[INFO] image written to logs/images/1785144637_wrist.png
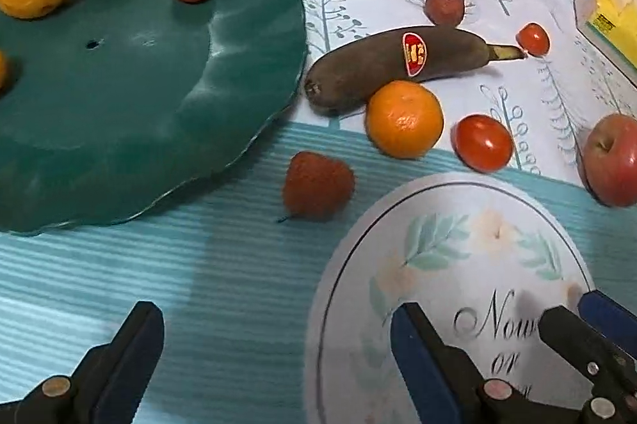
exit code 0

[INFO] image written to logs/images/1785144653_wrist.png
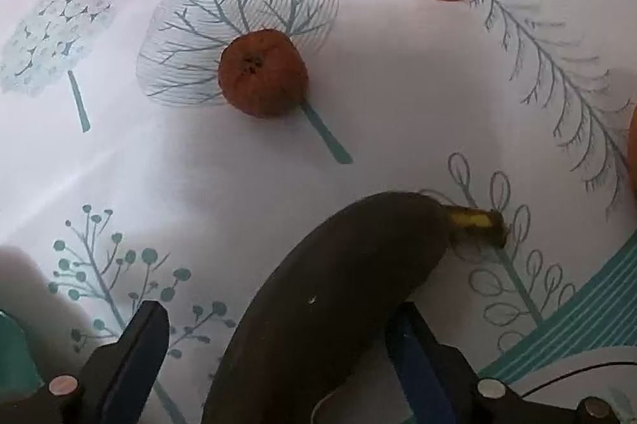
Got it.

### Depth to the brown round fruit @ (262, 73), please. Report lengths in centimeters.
12.4

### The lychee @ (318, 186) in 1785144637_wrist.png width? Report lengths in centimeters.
2.9

